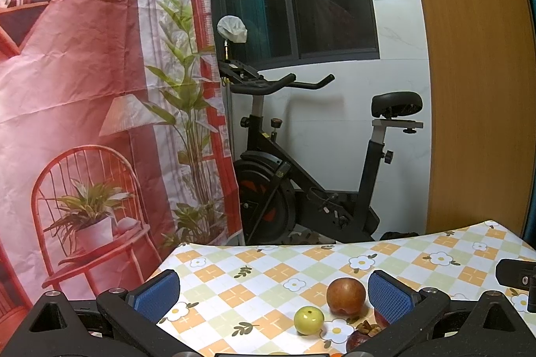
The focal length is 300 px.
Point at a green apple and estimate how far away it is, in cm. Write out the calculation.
Pixel: (310, 317)
Edge pixels: (293, 320), (324, 320)
Apparent size = 324 - 293 = 31 px
Physical size ≈ 4.5 cm
Distance from the camera = focal length × physical size / apparent size = 300 × 4.5 / 31 = 43.5 cm
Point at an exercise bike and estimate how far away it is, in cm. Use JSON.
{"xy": [273, 206], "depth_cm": 141.4}
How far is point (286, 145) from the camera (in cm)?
159.2
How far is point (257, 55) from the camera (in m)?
1.627
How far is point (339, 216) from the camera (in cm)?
127.1
